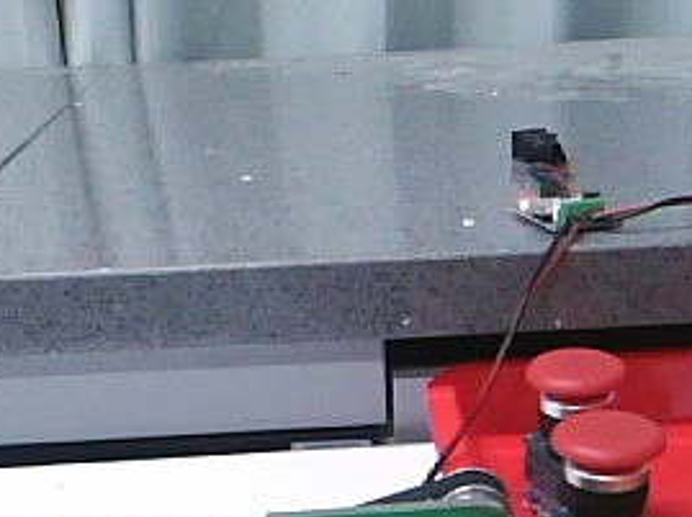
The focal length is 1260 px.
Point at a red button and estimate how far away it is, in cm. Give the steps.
Pixel: (605, 443)
Edge pixels: (551, 442), (664, 442)
Size in the image = 664 - 551 = 113 px
Actual size ≈ 3.7 cm
Depth = focal length × actual size / size in the image = 1260 × 3.7 / 113 = 41.3 cm
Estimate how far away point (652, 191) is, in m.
0.640
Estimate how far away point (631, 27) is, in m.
1.200
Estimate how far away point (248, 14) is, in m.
1.183
